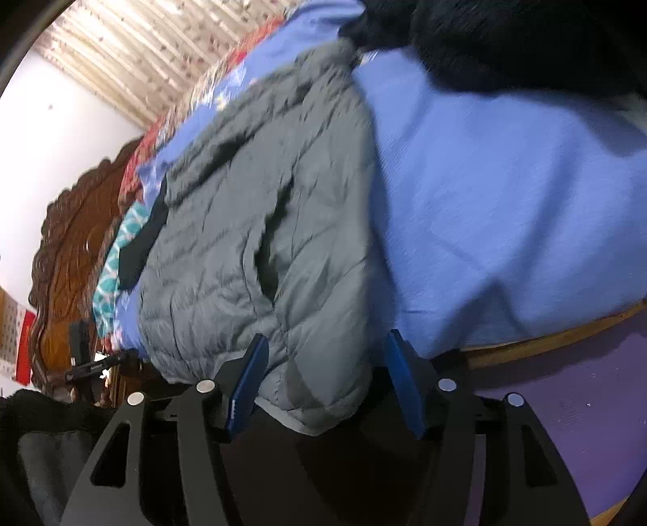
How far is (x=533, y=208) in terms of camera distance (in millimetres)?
77

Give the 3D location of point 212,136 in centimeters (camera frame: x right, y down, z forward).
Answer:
(-19.8, -24.9, 35.4)

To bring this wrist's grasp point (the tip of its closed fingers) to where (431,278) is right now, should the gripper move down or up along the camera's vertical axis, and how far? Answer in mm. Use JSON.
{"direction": "up", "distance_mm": 36}

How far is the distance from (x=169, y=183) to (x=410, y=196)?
1.617ft

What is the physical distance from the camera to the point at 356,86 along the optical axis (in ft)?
0.667

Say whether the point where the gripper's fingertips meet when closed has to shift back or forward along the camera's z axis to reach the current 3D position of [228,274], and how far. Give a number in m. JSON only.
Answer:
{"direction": "forward", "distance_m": 0.063}

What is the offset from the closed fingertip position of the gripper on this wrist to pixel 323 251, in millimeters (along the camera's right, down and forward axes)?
(-2, -51, 8)

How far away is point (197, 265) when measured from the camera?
0.829 feet

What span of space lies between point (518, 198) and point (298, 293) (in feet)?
0.405

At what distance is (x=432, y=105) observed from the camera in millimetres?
137

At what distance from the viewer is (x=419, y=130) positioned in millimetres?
135

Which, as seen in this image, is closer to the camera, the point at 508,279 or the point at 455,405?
the point at 455,405

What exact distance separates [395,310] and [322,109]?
0.192 meters

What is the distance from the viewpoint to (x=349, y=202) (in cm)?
13.7

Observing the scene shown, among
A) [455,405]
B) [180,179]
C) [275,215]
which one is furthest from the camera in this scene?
[180,179]

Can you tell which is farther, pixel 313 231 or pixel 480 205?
pixel 313 231

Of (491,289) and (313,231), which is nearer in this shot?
(491,289)

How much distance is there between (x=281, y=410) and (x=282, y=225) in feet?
0.431

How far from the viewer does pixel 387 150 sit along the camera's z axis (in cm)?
14.4

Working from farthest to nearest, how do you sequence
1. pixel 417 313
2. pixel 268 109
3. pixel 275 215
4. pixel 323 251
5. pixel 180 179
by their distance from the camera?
pixel 180 179, pixel 268 109, pixel 275 215, pixel 323 251, pixel 417 313

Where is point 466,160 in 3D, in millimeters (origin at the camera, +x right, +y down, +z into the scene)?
(75, -62, 106)

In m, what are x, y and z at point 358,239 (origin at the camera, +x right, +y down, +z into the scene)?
(0.016, -0.019, 0.122)

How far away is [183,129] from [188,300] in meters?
0.778

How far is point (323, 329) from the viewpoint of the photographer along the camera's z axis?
121 millimetres

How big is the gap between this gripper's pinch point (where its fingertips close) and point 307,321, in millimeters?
18

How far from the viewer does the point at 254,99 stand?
317 mm

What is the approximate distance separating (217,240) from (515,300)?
0.858 ft
